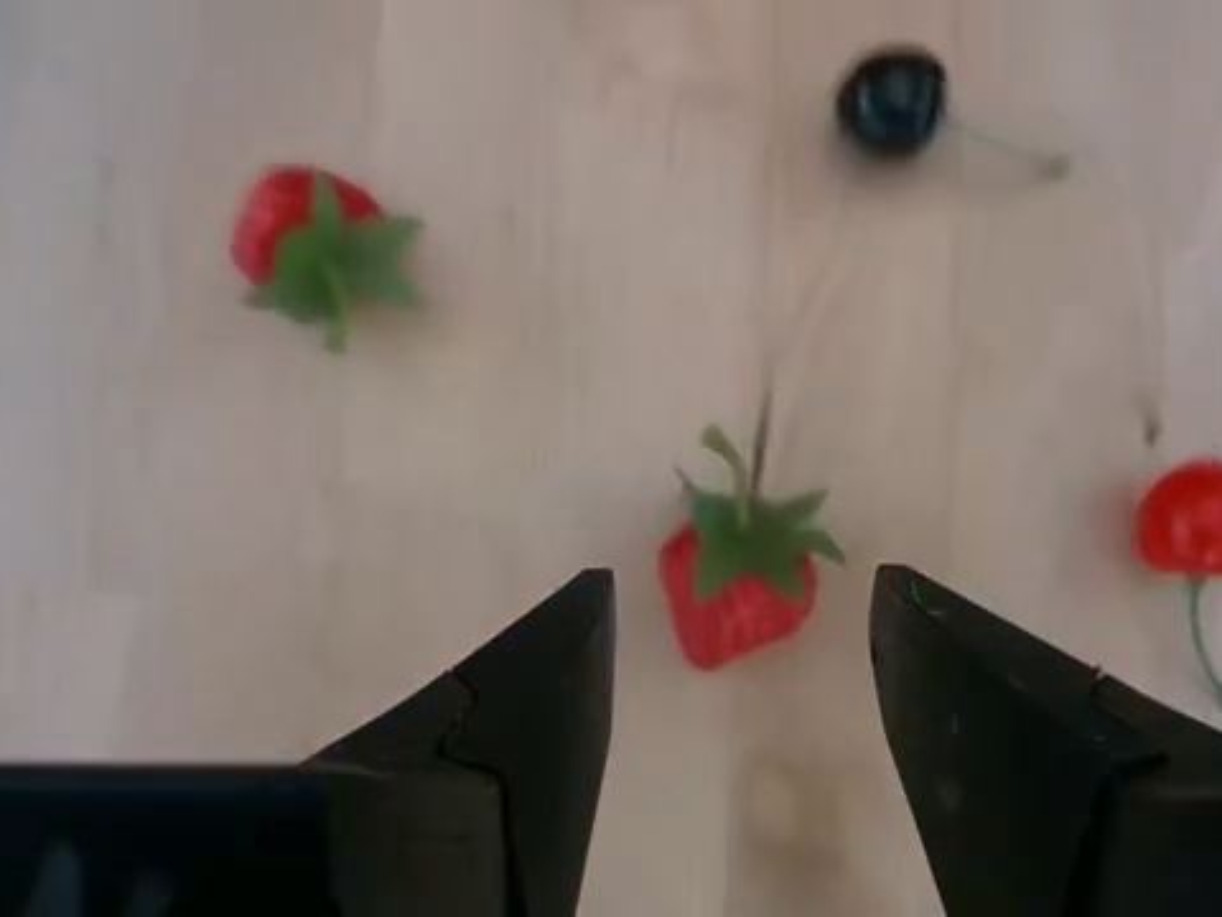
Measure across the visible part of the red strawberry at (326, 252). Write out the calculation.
True span: about 3.3 cm
Endpoints: (290, 317), (363, 189)
Span in pixels = sqrt((363 - 290)^2 + (317 - 189)^2) = 147 px
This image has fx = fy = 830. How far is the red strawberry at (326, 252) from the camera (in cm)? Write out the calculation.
Distance from the camera = focal length * true span / span in pixels = 830 * 3.3 / 147 = 18.6 cm
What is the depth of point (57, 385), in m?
0.198
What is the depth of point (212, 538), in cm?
19.3
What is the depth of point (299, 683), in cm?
18.8
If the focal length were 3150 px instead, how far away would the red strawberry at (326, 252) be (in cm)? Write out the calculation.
Distance from the camera = focal length * true span / span in pixels = 3150 * 3.3 / 147 = 70.7 cm
